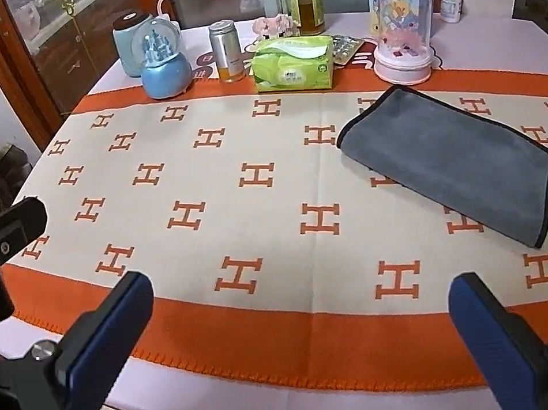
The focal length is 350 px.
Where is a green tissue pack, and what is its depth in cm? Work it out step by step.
Pixel: (300, 62)
Edges: (251, 65), (333, 62)
Apparent size = √((333 − 251)² + (65 − 62)²) = 82 px
True size ≈ 14.0 cm
Distance from the camera = focal length × true size ÷ apparent size = 350 × 14.0 ÷ 82 = 59.8 cm
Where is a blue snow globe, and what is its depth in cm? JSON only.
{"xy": [166, 75], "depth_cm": 62.2}
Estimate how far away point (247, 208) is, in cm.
44.7
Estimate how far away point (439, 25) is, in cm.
76.0
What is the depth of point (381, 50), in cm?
59.6
